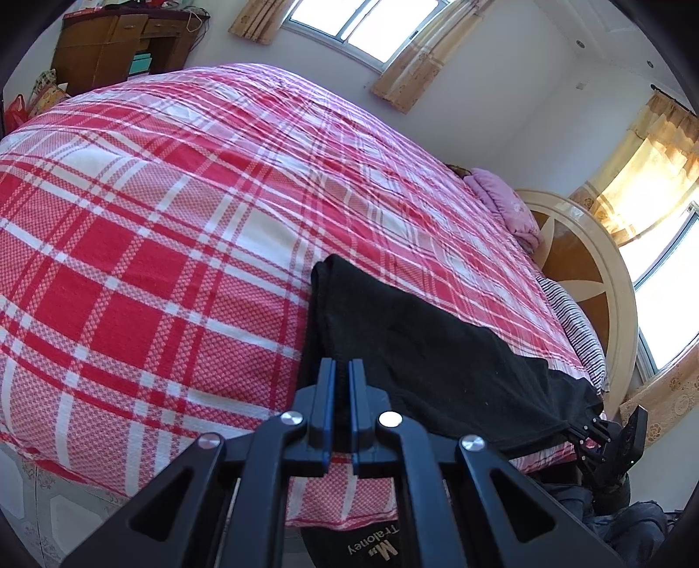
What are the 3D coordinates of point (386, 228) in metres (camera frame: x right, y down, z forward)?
(0.059, -0.091, 0.340)

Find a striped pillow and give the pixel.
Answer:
(572, 322)

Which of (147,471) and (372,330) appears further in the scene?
(372,330)

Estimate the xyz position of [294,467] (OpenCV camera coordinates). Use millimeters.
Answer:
(-13, 47, 63)

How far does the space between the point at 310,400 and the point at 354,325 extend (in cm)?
8.8

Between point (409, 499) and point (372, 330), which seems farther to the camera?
point (372, 330)

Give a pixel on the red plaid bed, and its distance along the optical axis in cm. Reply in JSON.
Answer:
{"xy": [144, 245], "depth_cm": 12.3}

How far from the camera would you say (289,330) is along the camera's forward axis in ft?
0.541

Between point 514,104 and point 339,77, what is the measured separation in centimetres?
166.2

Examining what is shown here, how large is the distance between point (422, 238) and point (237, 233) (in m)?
0.304

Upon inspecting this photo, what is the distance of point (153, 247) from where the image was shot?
0.127m

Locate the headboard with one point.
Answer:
(585, 261)

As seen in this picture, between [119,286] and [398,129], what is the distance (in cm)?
245.3

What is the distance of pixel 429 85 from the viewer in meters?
1.634

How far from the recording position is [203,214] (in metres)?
0.163

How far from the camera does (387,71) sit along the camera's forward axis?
1522 millimetres

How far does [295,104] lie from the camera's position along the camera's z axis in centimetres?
50.3

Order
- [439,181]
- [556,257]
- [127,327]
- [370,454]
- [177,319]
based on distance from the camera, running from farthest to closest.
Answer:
1. [556,257]
2. [439,181]
3. [177,319]
4. [127,327]
5. [370,454]

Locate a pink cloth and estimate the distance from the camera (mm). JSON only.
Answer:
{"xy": [506, 205], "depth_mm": 1256}

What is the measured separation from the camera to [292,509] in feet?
0.355

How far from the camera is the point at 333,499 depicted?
0.124 metres
